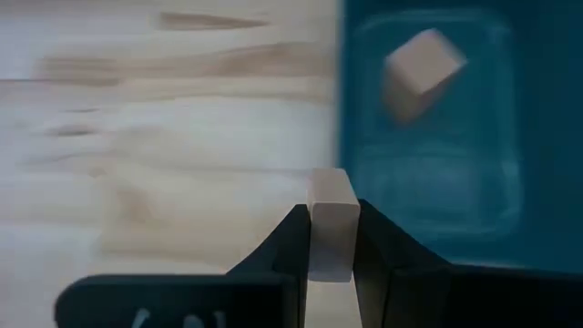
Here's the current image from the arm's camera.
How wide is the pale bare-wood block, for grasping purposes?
1.4cm
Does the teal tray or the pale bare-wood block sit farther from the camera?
the teal tray
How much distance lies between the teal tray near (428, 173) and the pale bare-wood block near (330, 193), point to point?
14.9cm
